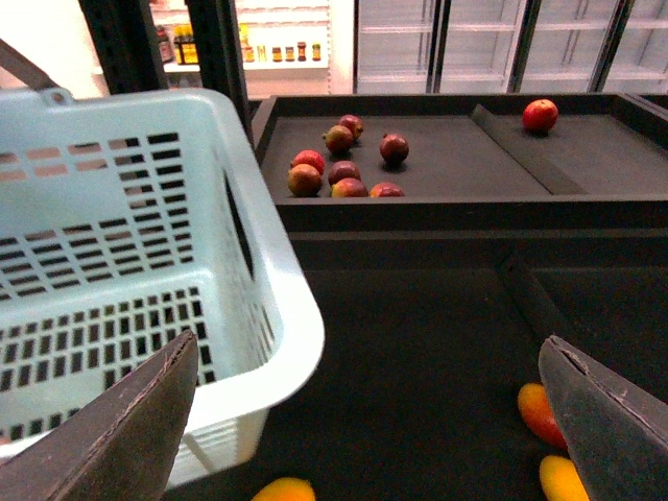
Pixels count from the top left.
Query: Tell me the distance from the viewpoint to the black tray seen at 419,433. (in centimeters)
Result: 50.4
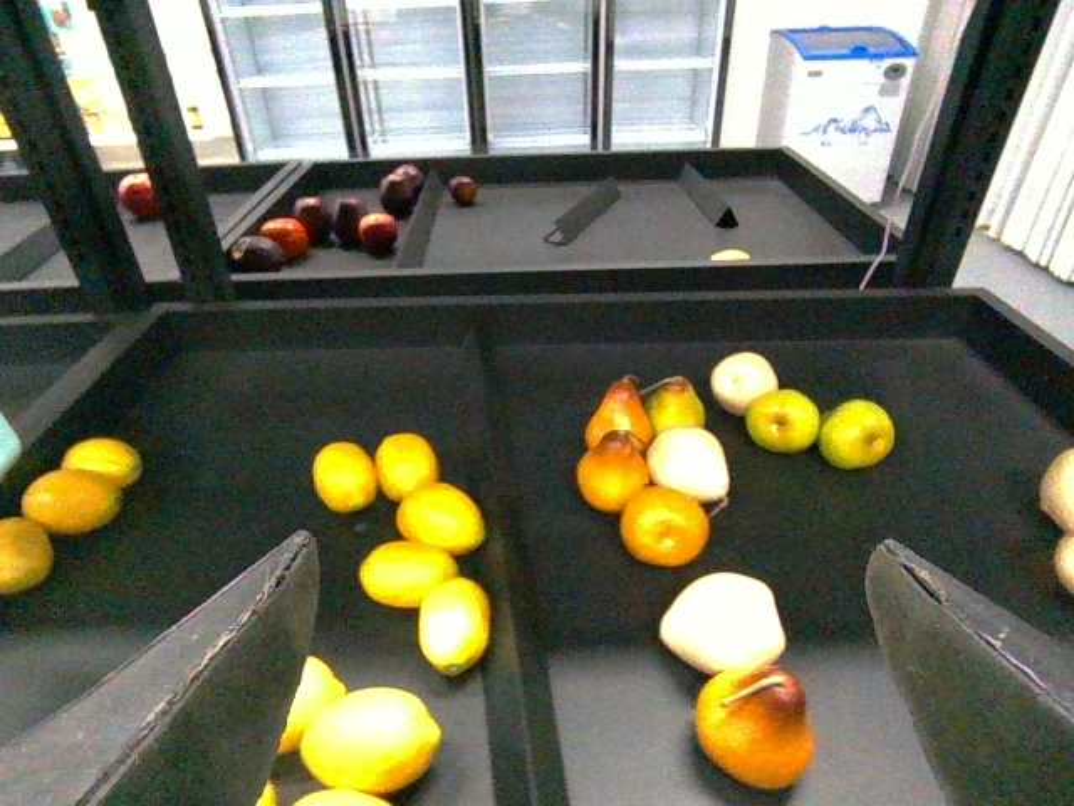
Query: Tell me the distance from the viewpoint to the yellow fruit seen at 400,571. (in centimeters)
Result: 58.4
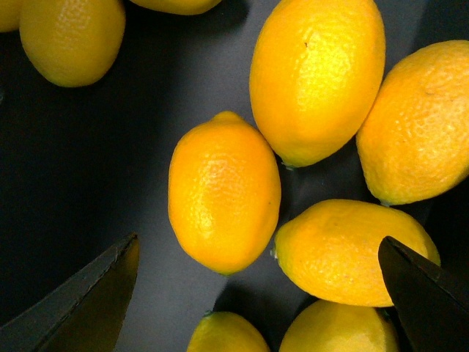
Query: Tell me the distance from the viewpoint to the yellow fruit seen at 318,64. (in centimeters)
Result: 11.7
